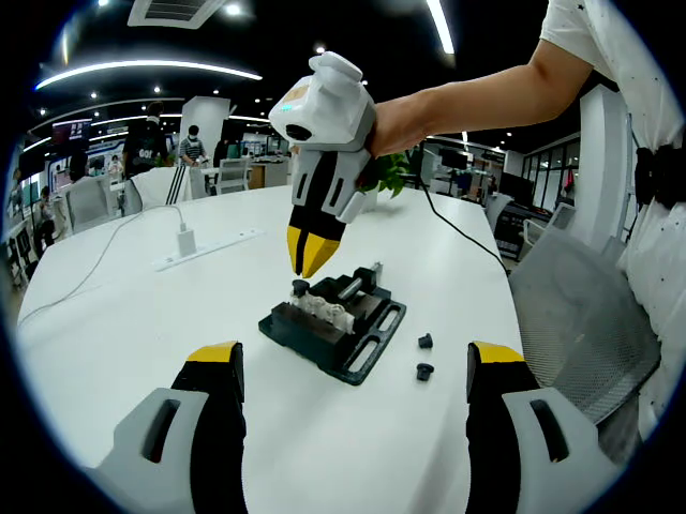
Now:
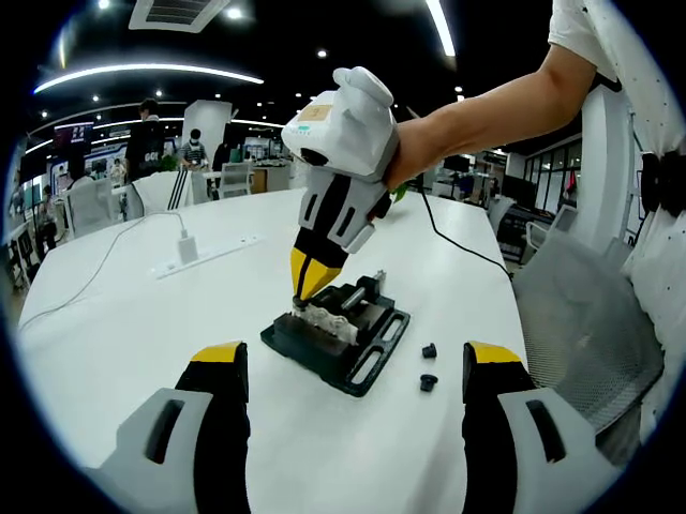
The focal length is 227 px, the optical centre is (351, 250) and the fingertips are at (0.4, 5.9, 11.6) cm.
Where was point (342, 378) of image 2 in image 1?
[339, 366]
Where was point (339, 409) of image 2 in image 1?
[336, 398]
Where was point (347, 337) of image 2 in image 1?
[344, 326]
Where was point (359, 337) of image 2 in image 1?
[356, 326]
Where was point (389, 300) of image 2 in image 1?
[386, 291]
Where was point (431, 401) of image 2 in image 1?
[428, 390]
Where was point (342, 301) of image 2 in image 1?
[339, 291]
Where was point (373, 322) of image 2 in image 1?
[369, 312]
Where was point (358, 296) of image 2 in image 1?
[355, 286]
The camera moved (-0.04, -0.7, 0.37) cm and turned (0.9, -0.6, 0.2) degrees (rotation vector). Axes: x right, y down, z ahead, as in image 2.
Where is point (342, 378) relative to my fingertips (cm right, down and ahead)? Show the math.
Same point in image 1: (339, 366)
Lens distortion: too large to triangulate
Depth by eye ≈ 19.3 cm
Right of the camera ≈ -0.9 cm
Down from the camera ≈ 12.4 cm
From the fingertips = (right, down, depth) - fingertips = (-0.9, 12.4, 19.3) - (0.4, 5.9, 11.6) = (-1.3, 6.5, 7.7) cm
Would closing now pinch that exact spot? no
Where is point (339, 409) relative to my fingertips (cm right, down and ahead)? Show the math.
Same point in image 1: (336, 398)
Lens distortion: too large to triangulate
Depth by eye ≈ 16.6 cm
Right of the camera ≈ -1.1 cm
Down from the camera ≈ 14.3 cm
From the fingertips = (right, down, depth) - fingertips = (-1.1, 14.3, 16.6) - (0.4, 5.9, 11.6) = (-1.5, 8.4, 5.0) cm
Would closing now pinch that exact spot? no
